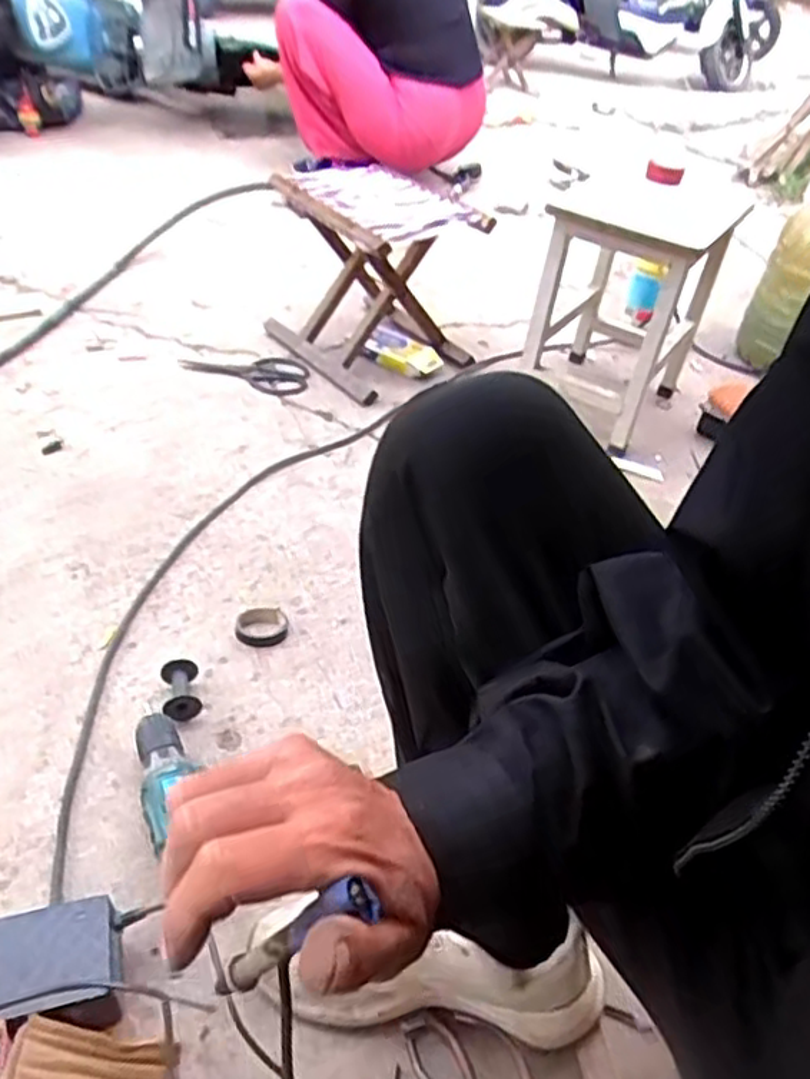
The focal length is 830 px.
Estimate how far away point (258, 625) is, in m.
0.950
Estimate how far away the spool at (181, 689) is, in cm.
85.7
